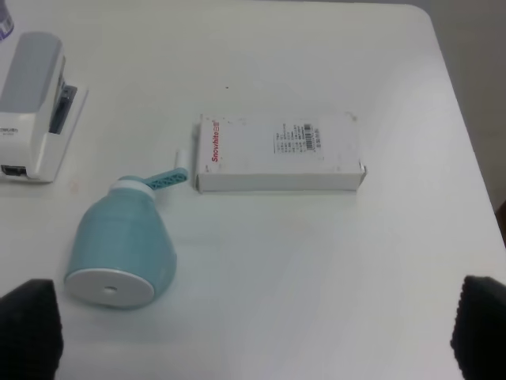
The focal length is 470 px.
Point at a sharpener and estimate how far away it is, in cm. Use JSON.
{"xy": [122, 249], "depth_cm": 31.7}
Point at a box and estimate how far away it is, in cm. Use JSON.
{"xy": [281, 151], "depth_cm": 44.6}
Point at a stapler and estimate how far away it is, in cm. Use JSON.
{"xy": [32, 95], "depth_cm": 41.7}
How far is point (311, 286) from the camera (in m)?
0.40
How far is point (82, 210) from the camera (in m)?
0.44
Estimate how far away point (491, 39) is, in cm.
72.6
